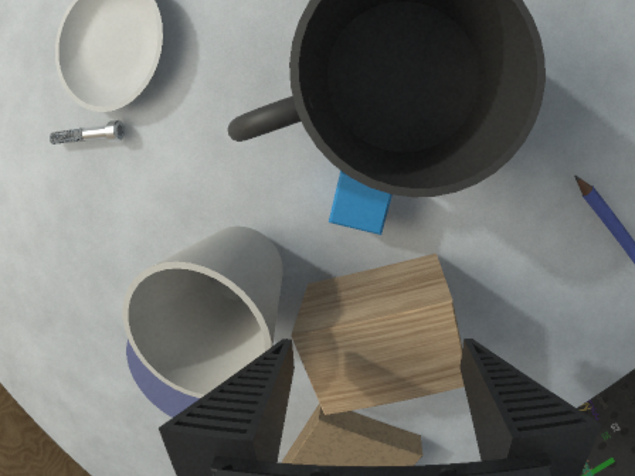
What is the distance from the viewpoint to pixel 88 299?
0.281m

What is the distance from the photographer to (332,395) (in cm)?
20.8

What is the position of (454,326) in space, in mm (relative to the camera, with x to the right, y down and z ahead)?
(61, 41, 186)

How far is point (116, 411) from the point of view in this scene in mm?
318

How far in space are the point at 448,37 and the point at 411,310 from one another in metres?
0.135

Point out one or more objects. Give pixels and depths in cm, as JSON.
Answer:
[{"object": "cube", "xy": [359, 206], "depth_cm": 20.5}, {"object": "box", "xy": [353, 442], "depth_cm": 26.5}, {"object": "bolt", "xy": [90, 133], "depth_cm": 22.9}, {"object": "pencil", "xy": [614, 225], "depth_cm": 20.8}, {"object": "cup", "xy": [203, 312], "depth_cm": 23.8}, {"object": "block", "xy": [380, 336], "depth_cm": 19.2}]

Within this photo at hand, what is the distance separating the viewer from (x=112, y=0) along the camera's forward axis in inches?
8.07

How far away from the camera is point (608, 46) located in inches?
7.18

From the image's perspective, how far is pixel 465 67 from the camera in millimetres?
197

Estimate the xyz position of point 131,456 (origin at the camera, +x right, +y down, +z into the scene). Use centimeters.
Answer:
(-17.4, 20.0, 33.8)

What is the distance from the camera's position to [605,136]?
0.656ft

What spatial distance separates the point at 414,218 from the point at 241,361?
118 millimetres

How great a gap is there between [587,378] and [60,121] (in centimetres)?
39.8

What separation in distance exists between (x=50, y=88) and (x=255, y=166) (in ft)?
0.498

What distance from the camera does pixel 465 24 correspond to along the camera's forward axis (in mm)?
178
